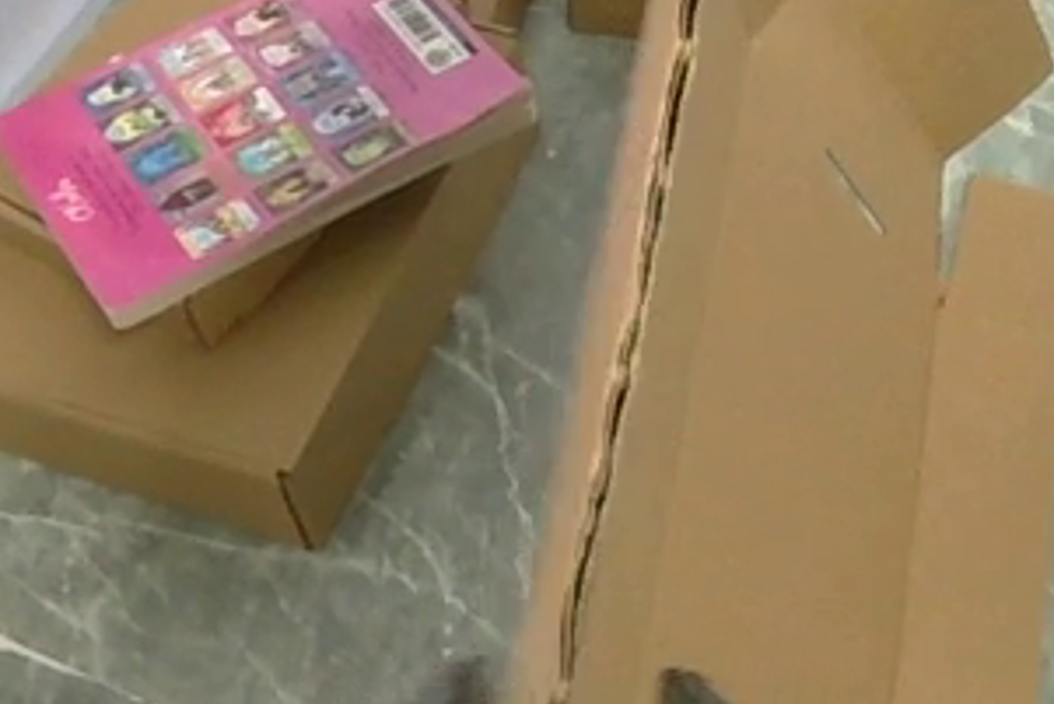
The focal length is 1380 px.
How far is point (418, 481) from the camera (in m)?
0.61
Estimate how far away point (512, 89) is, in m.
0.57
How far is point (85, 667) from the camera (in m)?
0.57
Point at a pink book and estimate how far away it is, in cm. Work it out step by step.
Pixel: (257, 110)
Endpoints: (45, 233), (465, 14)
Apparent size = sqrt((465 - 45)^2 + (233 - 14)^2) = 474 px
Real size: about 20.1 cm
Distance from the camera = focal length * real size / apparent size = 1380 * 20.1 / 474 = 58.5 cm
